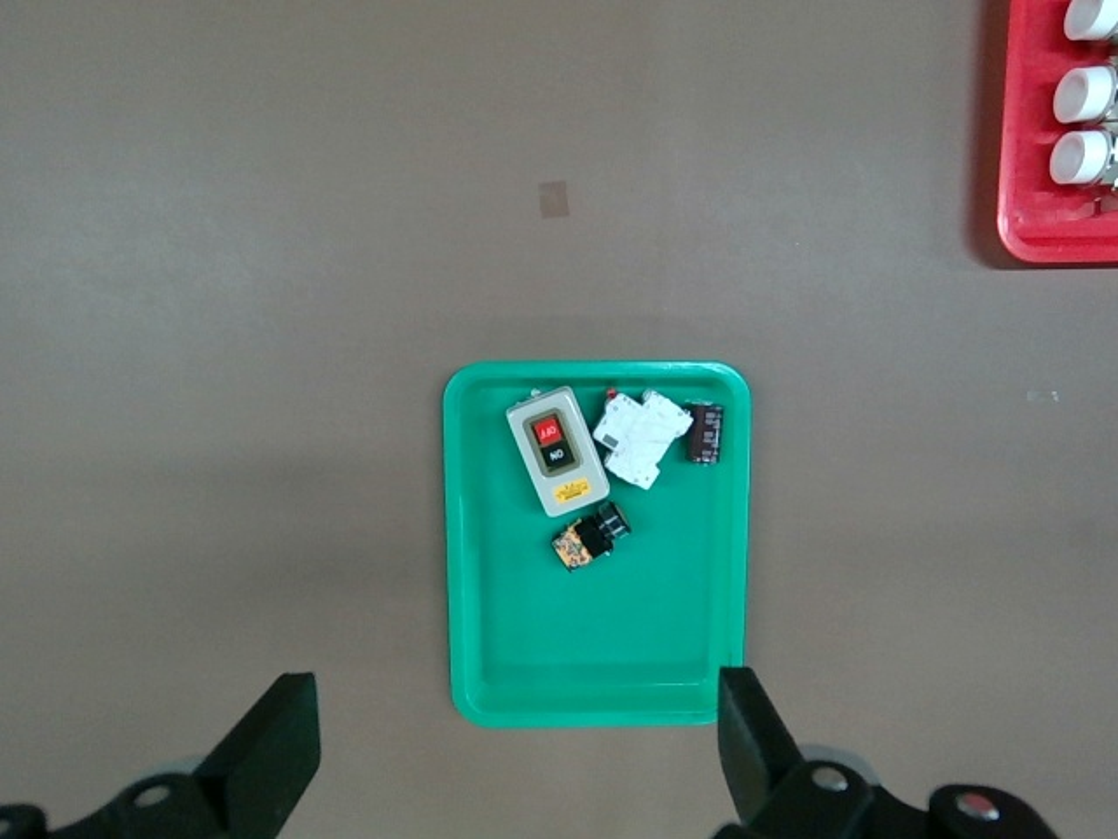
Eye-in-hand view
Let me know the depth of the plain red tray at (1050,222). Tell me briefly. -> 23.2 inches.
Planning a pinch grasp on the green tray at (622,638): how wide is it? Tell me briefly. -> 10.5 inches, roughly.
Depth reading at the green tray at (622,638)? Tell me briefly. -> I'd say 24.9 inches.
